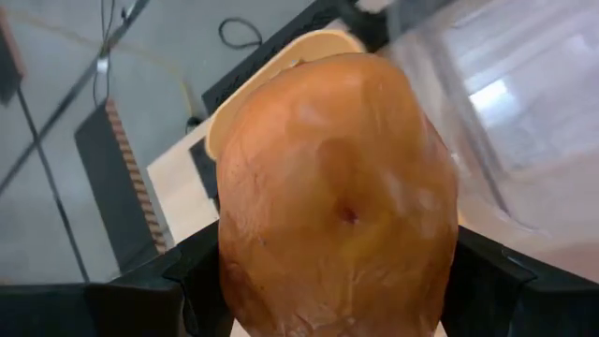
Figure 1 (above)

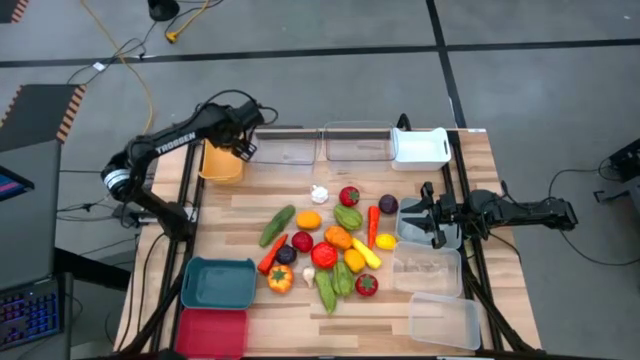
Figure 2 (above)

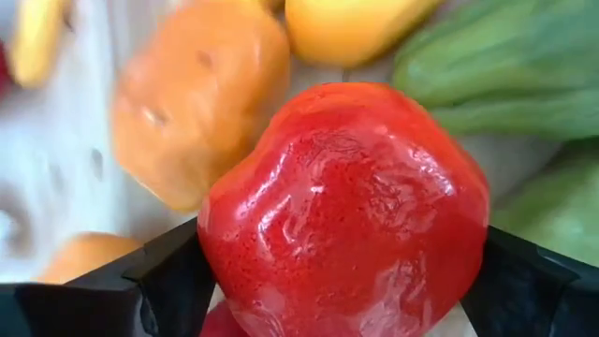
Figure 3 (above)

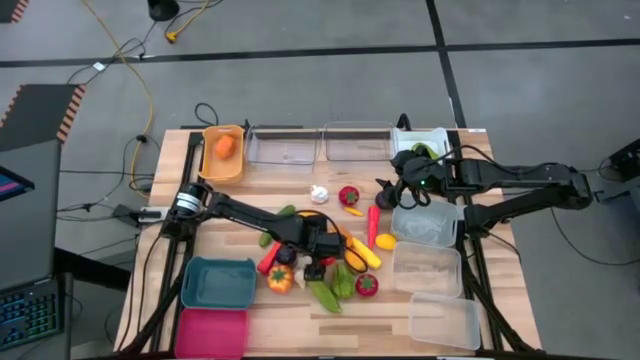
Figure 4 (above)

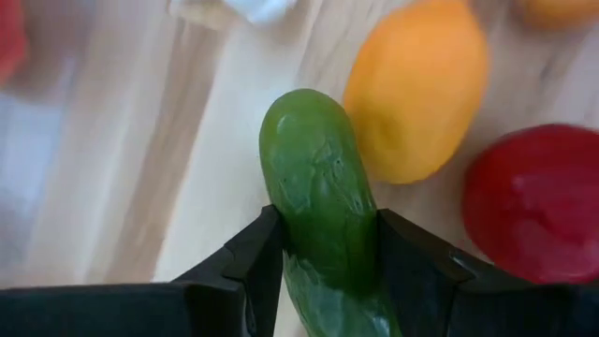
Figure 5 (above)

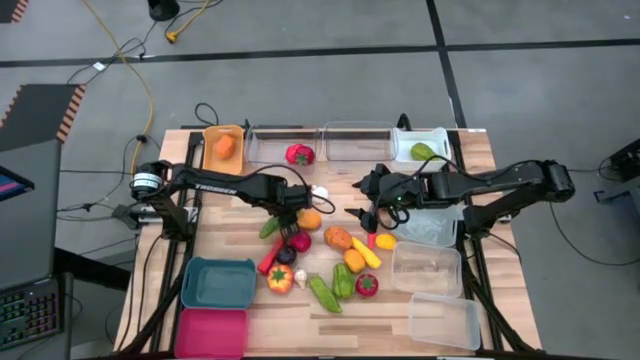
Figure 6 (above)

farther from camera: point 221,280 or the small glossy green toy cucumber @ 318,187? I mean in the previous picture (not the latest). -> The small glossy green toy cucumber @ 318,187.
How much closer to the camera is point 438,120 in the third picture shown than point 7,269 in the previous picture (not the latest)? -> 8.6 centimeters.
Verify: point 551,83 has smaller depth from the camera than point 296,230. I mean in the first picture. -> Nope.
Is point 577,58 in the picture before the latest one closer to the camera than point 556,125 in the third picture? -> Nope.
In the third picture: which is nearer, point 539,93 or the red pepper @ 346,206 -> The red pepper @ 346,206.
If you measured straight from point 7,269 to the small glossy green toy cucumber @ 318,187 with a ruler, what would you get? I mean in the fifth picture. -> 23.8 centimeters.
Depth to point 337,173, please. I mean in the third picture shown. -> 6.7 centimeters.
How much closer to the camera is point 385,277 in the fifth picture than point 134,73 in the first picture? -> 161.7 centimeters.
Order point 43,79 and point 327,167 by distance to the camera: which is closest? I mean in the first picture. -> Point 327,167.
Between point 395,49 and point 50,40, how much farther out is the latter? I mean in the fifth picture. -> 6.5 centimeters.
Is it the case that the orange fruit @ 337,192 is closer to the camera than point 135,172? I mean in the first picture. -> Yep.
